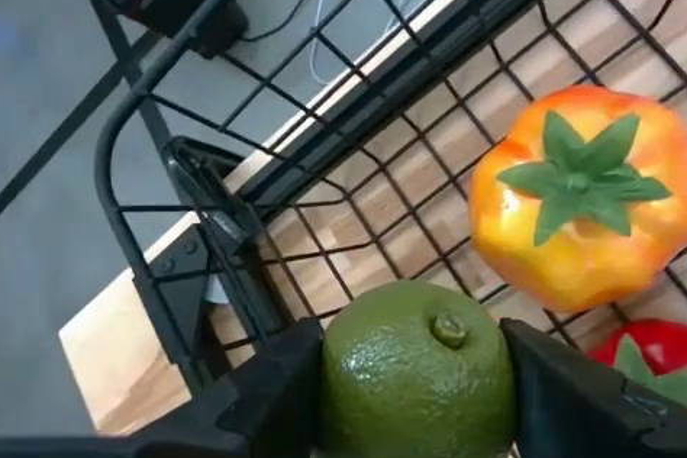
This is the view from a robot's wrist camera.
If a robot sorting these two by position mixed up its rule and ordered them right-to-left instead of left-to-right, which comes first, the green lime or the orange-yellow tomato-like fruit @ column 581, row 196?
the orange-yellow tomato-like fruit
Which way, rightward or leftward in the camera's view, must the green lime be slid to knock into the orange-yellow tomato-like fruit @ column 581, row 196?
rightward
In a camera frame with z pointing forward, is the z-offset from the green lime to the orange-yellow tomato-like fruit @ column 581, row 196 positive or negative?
positive
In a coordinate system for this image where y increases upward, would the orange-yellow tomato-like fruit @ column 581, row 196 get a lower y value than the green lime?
no
